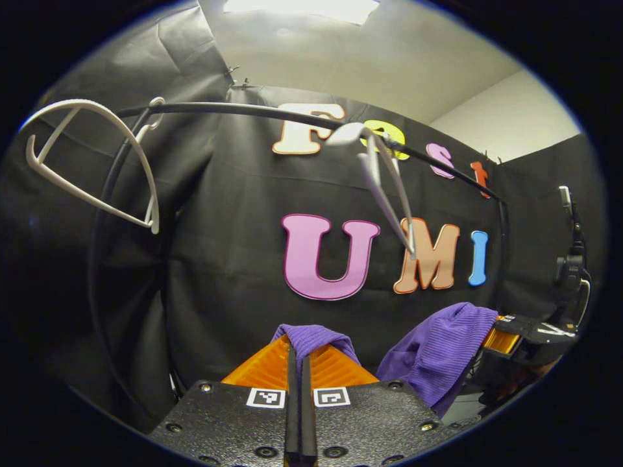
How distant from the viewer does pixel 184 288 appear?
18.68 inches

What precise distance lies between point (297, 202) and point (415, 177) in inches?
18.81

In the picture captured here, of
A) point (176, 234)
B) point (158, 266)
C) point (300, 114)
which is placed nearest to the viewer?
point (300, 114)

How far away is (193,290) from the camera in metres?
0.482

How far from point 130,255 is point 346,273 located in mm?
585

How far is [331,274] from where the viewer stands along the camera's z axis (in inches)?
23.81

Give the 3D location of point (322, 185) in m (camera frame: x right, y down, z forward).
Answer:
(0.037, -0.169, 0.629)

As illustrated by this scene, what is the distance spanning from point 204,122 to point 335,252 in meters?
0.624

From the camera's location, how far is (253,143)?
2.008 feet

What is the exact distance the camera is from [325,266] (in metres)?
0.602

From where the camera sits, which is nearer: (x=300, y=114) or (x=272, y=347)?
(x=272, y=347)

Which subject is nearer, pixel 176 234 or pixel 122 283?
pixel 122 283

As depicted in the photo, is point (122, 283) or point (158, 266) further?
point (158, 266)

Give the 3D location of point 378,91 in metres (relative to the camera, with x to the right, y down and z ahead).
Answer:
(0.663, -1.525, 1.453)

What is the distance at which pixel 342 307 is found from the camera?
1.970 feet

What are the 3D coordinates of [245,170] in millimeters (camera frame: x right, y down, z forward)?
(-200, -220, 587)

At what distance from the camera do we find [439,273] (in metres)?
0.656

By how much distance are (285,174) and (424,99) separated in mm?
1921

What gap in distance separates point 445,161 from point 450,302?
714 mm

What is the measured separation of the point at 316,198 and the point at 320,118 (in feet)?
1.270

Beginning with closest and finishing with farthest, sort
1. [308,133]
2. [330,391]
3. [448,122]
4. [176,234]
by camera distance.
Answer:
[330,391], [176,234], [308,133], [448,122]

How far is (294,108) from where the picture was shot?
668 millimetres

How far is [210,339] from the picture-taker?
18.47 inches
